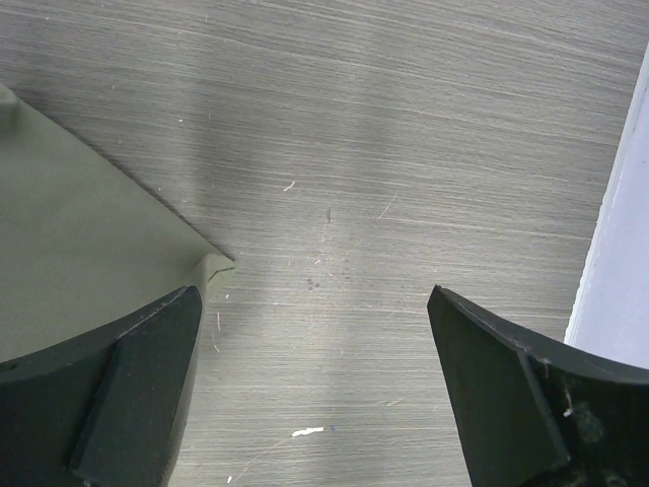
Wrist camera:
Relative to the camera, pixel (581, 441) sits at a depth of 2.5 inches.
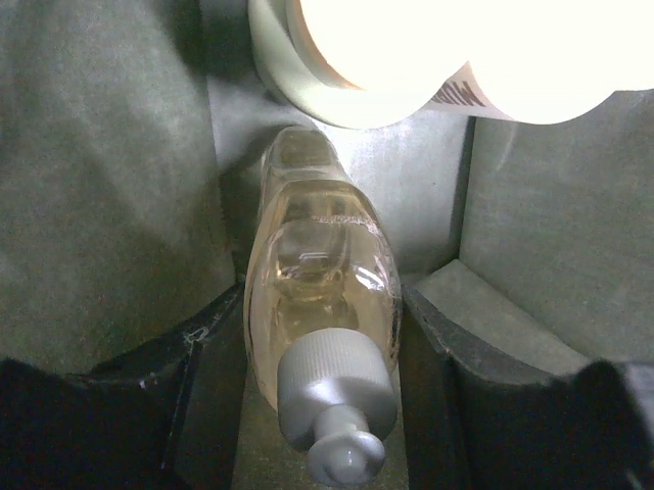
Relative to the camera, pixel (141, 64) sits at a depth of 5.8 inches.
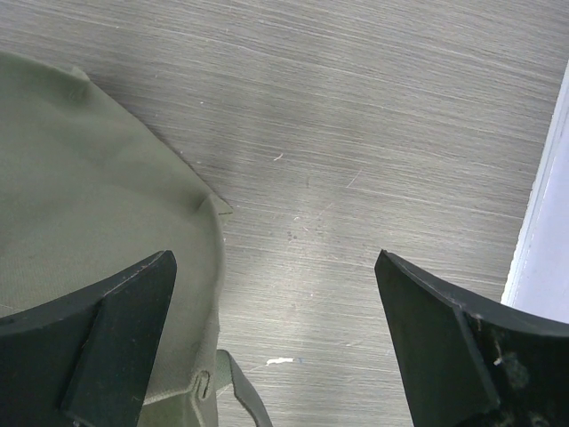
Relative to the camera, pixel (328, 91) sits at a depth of 15.5 inches.
